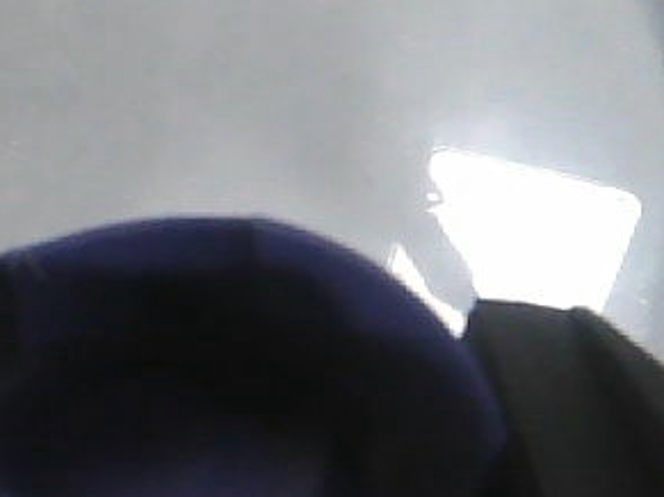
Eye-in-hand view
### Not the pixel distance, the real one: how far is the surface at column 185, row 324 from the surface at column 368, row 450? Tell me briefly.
approx 1.8 centimeters

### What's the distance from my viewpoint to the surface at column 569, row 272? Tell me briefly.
The surface at column 569, row 272 sits about 16.9 centimeters away.

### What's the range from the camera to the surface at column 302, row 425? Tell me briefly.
The surface at column 302, row 425 sits about 9.5 centimeters away.

